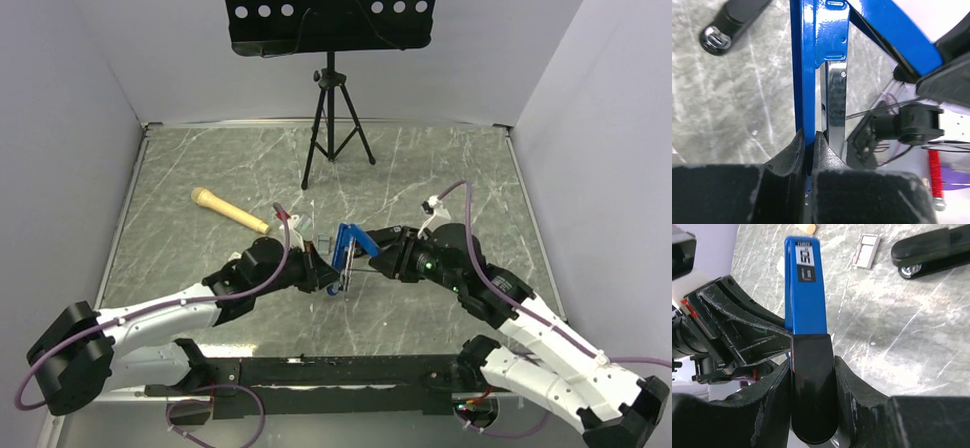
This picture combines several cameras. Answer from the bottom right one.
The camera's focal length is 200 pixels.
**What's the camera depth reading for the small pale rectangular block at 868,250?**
0.338 metres

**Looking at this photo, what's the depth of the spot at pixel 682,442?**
0.036 metres

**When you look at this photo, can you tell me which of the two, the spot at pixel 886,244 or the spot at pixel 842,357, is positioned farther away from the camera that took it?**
the spot at pixel 842,357

